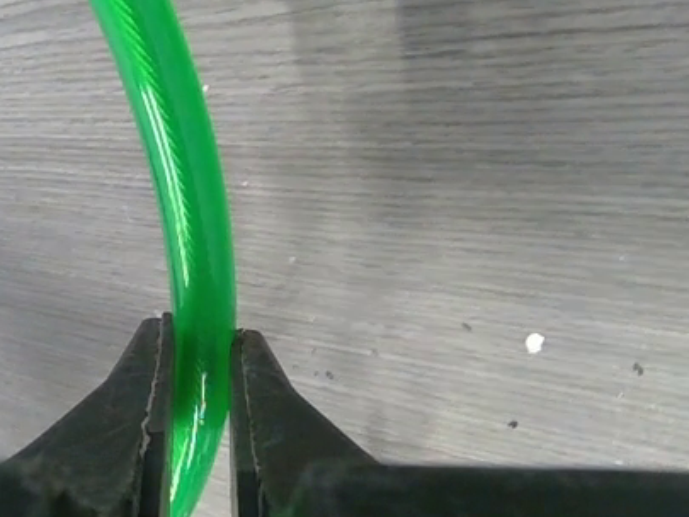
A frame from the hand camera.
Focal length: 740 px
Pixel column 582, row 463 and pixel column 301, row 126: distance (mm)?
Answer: It's about 106 millimetres.
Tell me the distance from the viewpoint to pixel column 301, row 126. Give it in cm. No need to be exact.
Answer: 17 centimetres or so.
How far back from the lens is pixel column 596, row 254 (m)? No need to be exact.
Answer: Looks like 0.16 metres.
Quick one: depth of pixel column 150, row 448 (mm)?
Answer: The depth is 82 millimetres.
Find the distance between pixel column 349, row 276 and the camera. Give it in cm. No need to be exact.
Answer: That's 19 centimetres.
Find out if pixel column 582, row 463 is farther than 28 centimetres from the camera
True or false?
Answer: false
